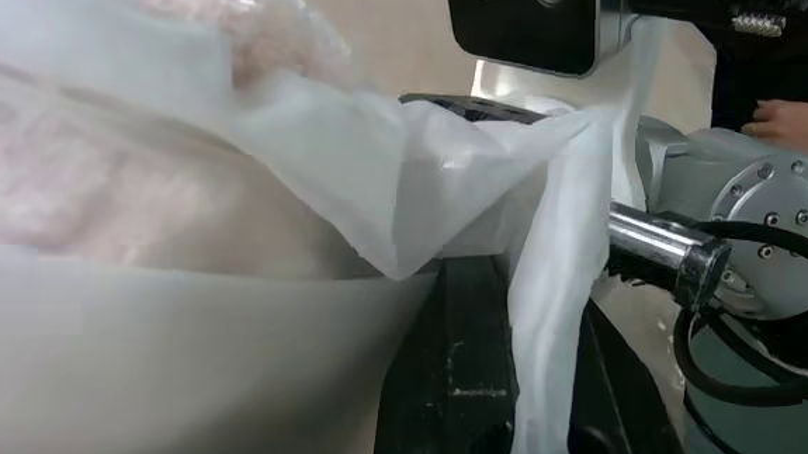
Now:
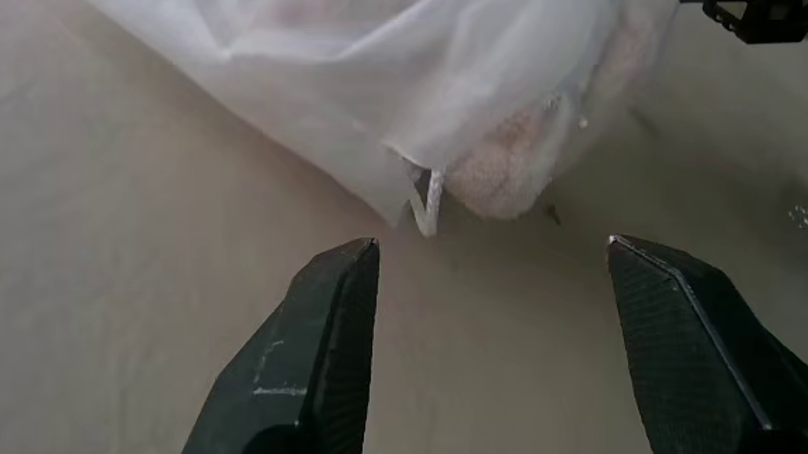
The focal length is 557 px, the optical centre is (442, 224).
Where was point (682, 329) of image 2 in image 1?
on the gripper
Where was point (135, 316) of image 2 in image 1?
out of view
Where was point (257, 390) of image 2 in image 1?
on the gripper
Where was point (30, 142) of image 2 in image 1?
out of view
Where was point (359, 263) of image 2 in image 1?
on the gripper
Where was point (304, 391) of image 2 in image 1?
on the gripper
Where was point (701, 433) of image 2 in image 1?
on the gripper
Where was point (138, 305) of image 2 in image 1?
out of view
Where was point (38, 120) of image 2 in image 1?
out of view
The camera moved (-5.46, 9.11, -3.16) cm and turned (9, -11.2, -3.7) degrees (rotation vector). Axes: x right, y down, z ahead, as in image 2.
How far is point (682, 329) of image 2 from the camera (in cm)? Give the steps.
Same point in image 1: it moves with the camera, so can't triangulate
Depth ≈ 7.3 cm
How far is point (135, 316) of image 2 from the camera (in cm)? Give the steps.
Same point in image 1: out of view, so can't triangulate
Depth ≈ 13.2 cm
